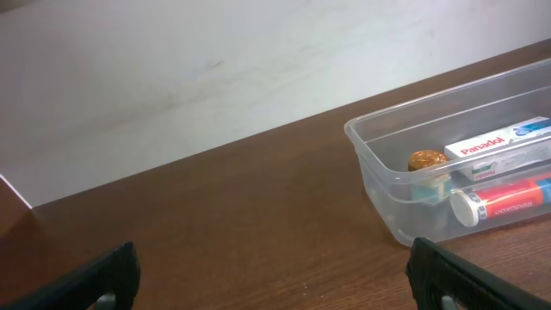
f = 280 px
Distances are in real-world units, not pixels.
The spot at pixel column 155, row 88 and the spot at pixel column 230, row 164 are 8.8 inches apart.
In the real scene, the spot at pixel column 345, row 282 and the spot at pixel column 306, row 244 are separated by 2.6 inches, point to point.
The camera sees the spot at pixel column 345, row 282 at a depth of 10.4 inches.
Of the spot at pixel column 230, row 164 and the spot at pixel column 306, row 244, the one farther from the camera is the spot at pixel column 230, row 164.
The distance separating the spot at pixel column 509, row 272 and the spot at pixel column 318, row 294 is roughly 6.3 inches.
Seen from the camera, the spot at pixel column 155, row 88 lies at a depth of 22.7 inches.
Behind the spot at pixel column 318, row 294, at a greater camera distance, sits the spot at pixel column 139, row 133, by 13.9 inches.
